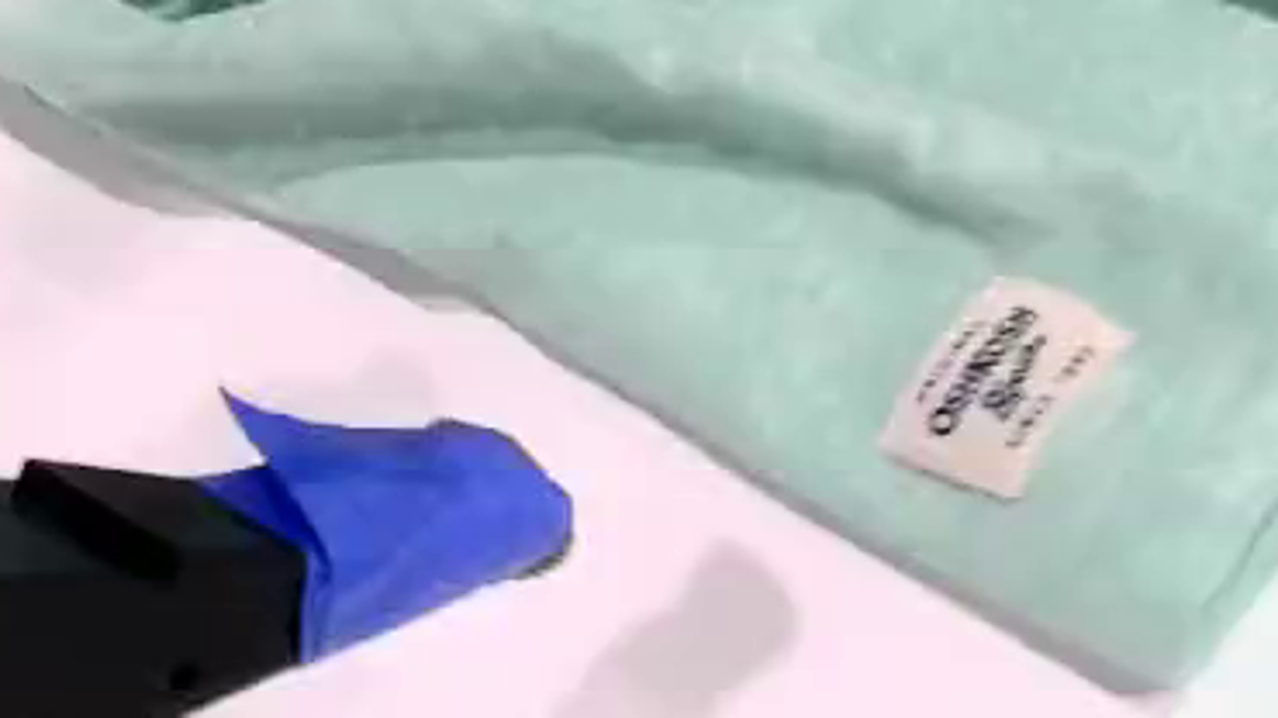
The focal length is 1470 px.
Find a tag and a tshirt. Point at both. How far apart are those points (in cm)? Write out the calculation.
Tag: at (999, 388), depth ≈ 17.7 cm
Tshirt: at (899, 129), depth ≈ 18.7 cm
Difference in the image plane ≈ 3.8 cm
Depth difference = 18.7 - 17.7 = 1.0 cm
Straight-line distance = sqrt(difference in the image plane^2 + depth difference^2) = sqrt(3.8^2 + 1.0^2) = 3.9 cm
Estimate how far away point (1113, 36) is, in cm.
18.7
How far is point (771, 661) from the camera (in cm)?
17.8
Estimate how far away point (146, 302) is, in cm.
21.5
